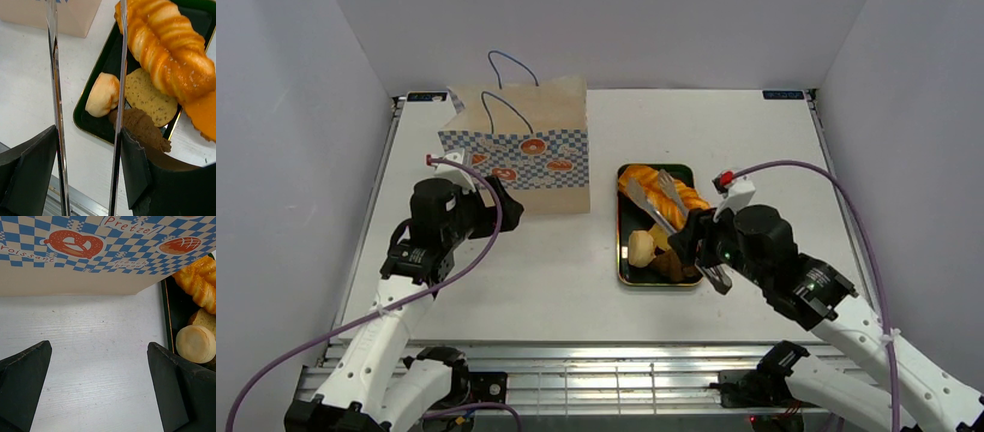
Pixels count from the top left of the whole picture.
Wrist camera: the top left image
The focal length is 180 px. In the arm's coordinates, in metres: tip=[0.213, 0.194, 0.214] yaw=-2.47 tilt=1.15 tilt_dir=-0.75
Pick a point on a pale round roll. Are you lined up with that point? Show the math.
Pale round roll: at (102, 94)
Spot straight below the gripper: (124, 143)
Gap right in the picture ≈ -0.022 m
Gap up in the picture ≈ 0.072 m
Picture right, in the arm's axes = (cos(yaw), sin(yaw)) = (cos(-2.47), sin(-2.47)) = (-0.783, -0.622)
Picture up, in the arm's axes = (-sin(yaw), cos(yaw)) = (0.622, -0.783)
Move = gap right × picture right + gap up × picture up = -0.022 × (-0.783, -0.622) + 0.072 × (0.622, -0.783) = (0.062, -0.043) m
Goal = tip + move = (0.213, 0.194) + (0.062, -0.043) = (0.275, 0.151) m
Distance to move = √(0.062² + (-0.043)²) = 0.075 m
Lined up (within 0.02 m)? 0.075 ≥ 0.02, so no
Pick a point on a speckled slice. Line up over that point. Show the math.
Speckled slice: at (150, 96)
Spot straight below the gripper: (124, 143)
Gap right in the picture ≈ 0.052 m
Gap up in the picture ≈ 0.079 m
Picture right, in the arm's axes = (cos(yaw), sin(yaw)) = (cos(-2.47), sin(-2.47)) = (-0.783, -0.622)
Picture up, in the arm's axes = (-sin(yaw), cos(yaw)) = (0.622, -0.783)
Move = gap right × picture right + gap up × picture up = 0.052 × (-0.783, -0.622) + 0.079 × (0.622, -0.783) = (0.008, -0.094) m
Goal = tip + move = (0.213, 0.194) + (0.008, -0.094) = (0.221, 0.100) m
Distance to move = √(0.008² + (-0.094)²) = 0.094 m
Lined up already (within 0.02 m)? 0.094 ≥ 0.02, so no
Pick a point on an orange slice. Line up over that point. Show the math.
Orange slice: at (213, 117)
Spot straight below the gripper: (124, 143)
Gap right in the picture ≈ 0.136 m
Gap up in the picture ≈ 0.031 m
Picture right, in the arm's axes = (cos(yaw), sin(yaw)) = (cos(-2.47), sin(-2.47)) = (-0.783, -0.622)
Picture up, in the arm's axes = (-sin(yaw), cos(yaw)) = (0.622, -0.783)
Move = gap right × picture right + gap up × picture up = 0.136 × (-0.783, -0.622) + 0.031 × (0.622, -0.783) = (-0.087, -0.109) m
Goal = tip + move = (0.213, 0.194) + (-0.087, -0.109) = (0.126, 0.085) m
Distance to move = √((-0.087)² + (-0.109)²) = 0.139 m
Lined up already (within 0.02 m)? 0.139 ≥ 0.02, so no
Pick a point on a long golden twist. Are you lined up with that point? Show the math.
Long golden twist: at (168, 45)
Spot straight below the gripper: (124, 143)
Gap right in the picture ≈ 0.084 m
Gap up in the picture ≈ 0.139 m
Picture right, in the arm's axes = (cos(yaw), sin(yaw)) = (cos(-2.47), sin(-2.47)) = (-0.783, -0.622)
Picture up, in the arm's axes = (-sin(yaw), cos(yaw)) = (0.622, -0.783)
Move = gap right × picture right + gap up × picture up = 0.084 × (-0.783, -0.622) + 0.139 × (0.622, -0.783) = (0.021, -0.161) m
Goal = tip + move = (0.213, 0.194) + (0.021, -0.161) = (0.234, 0.033) m
Distance to move = √(0.021² + (-0.161)²) = 0.162 m
Lined up (within 0.02 m)? 0.162 ≥ 0.02, so no
